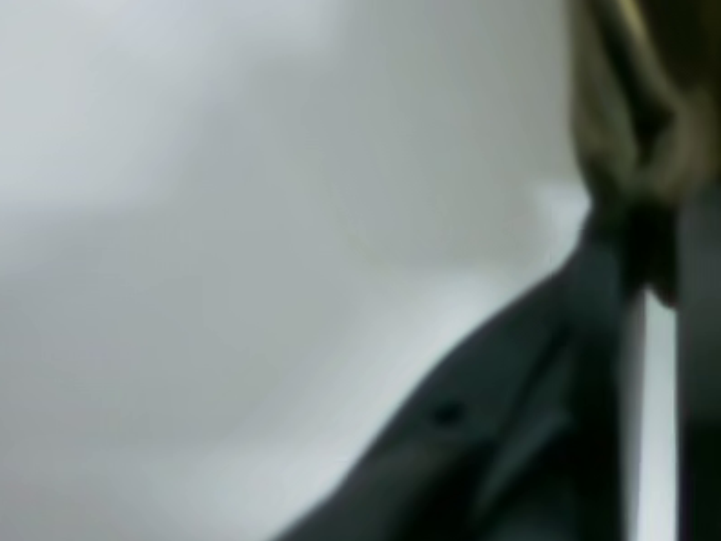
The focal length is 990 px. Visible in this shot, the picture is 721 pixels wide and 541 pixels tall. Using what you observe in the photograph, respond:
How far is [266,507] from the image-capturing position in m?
0.184

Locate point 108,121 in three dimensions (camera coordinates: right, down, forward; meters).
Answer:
(-0.041, -0.026, 0.197)

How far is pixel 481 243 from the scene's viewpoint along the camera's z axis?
0.165 m

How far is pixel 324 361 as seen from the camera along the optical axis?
0.179 meters

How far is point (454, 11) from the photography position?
6.56 inches

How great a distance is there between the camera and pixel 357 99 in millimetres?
175

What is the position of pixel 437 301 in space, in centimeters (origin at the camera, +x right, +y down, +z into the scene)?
(1.3, 0.5, 16.8)

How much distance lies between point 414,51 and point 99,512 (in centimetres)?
10.0

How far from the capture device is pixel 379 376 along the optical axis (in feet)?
0.570

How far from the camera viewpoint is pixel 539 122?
160 mm

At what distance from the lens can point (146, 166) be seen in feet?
0.635

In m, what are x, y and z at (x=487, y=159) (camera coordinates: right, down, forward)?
(0.021, -0.018, 0.164)

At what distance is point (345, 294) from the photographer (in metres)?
0.177

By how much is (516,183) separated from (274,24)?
51mm
